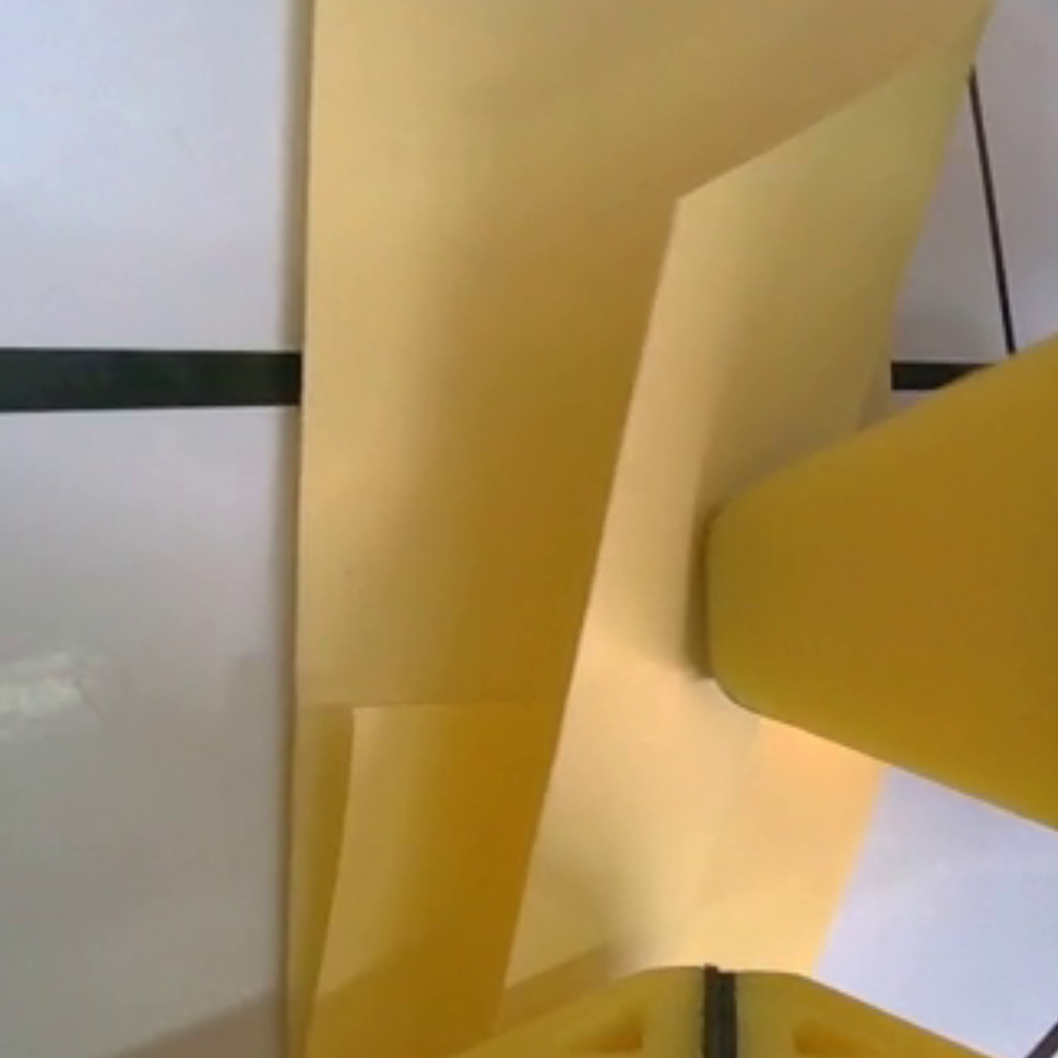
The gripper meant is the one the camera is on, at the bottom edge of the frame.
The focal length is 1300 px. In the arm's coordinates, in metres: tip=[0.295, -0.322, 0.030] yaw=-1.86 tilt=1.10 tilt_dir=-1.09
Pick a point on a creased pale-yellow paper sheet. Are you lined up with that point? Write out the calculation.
Creased pale-yellow paper sheet: pixel (630, 116)
Going straight down, the gripper lands at: (549, 1018)
Error right in the image ≈ 0.012 m
Error up in the image ≈ 0.087 m
Image right, in the arm's axes = (cos(yaw), sin(yaw)) = (cos(-1.86), sin(-1.86)) = (-0.285, -0.958)
Image up, in the arm's axes = (-sin(yaw), cos(yaw)) = (0.958, -0.285)
Move = error right × image right + error up × image up = 0.012 × (-0.285, -0.958) + 0.087 × (0.958, -0.285) = (0.080, -0.036) m
New position = tip + move = (0.295, -0.322) + (0.080, -0.036) = (0.375, -0.358) m
Length of the move = √(0.080² + (-0.036)²) = 0.088 m
Lined up (within 0.02 m)? 0.088 ≥ 0.02, so no
